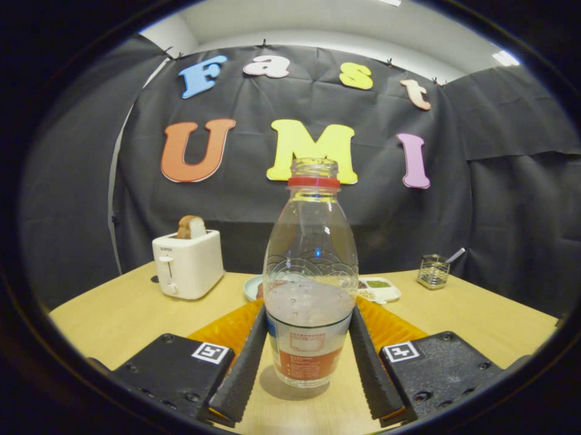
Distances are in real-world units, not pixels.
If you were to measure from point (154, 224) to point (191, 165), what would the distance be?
1.000ft

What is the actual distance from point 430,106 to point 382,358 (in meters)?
1.39

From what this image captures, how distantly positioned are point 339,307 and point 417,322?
1.277 ft

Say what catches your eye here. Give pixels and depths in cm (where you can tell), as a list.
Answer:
- tabletop [114,317]
- small glass container [434,270]
- bottle [311,284]: 9.4 cm
- orange ribbed mat [228,328]: 9.2 cm
- white toaster [187,264]: 39.3 cm
- divided dish [380,289]: 48.2 cm

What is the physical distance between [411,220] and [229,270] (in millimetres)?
787

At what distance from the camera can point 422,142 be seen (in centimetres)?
77.1

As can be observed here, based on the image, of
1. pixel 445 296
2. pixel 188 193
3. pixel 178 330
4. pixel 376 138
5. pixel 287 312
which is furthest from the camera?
pixel 376 138

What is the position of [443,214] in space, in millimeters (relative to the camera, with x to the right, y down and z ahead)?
(761, -28, 777)

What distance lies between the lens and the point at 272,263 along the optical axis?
10.4cm

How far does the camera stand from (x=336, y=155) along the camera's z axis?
2.405ft

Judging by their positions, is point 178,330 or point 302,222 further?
point 178,330

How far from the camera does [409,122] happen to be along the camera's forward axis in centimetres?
77.8

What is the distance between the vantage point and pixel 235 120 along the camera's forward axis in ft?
2.30

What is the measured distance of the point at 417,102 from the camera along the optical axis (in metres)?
0.79

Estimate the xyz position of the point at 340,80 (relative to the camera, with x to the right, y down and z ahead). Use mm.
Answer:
(233, -825, 762)

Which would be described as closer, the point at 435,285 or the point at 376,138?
the point at 435,285

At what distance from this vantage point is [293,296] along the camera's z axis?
0.09 m

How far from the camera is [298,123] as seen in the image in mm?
726
